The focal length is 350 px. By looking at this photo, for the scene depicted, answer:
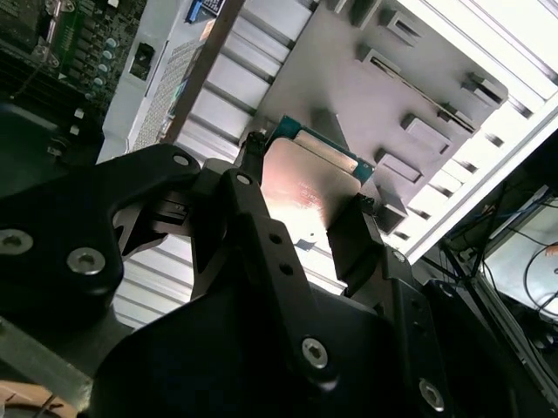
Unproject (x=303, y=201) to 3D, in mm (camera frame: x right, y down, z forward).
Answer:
(11, -2, 147)

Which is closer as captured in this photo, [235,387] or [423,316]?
[235,387]

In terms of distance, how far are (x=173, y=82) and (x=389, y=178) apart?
265 millimetres

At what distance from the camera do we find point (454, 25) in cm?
33.2

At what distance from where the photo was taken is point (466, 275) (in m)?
1.18

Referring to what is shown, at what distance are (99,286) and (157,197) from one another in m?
0.04

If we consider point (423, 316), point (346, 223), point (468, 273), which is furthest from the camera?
point (468, 273)

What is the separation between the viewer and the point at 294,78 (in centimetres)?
35.6

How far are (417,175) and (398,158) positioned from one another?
1.23 inches

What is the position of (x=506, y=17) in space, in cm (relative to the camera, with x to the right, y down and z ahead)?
(22.0, -18.2, 32.9)

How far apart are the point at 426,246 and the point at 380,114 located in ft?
0.68

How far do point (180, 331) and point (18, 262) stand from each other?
29mm

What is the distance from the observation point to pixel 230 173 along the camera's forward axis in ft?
0.36

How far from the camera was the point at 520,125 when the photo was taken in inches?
15.12

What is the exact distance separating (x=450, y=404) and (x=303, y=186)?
0.09 m

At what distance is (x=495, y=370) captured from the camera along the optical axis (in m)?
0.09

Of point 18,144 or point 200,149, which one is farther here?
point 200,149

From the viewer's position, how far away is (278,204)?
0.15m

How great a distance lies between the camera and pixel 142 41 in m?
0.19

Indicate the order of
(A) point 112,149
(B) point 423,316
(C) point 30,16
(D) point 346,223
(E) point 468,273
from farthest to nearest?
1. (E) point 468,273
2. (C) point 30,16
3. (A) point 112,149
4. (D) point 346,223
5. (B) point 423,316

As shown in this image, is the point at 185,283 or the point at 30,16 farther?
the point at 185,283

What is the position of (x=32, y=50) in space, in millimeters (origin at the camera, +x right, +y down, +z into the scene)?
(-234, -150, 327)

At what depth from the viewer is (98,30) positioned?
0.32m
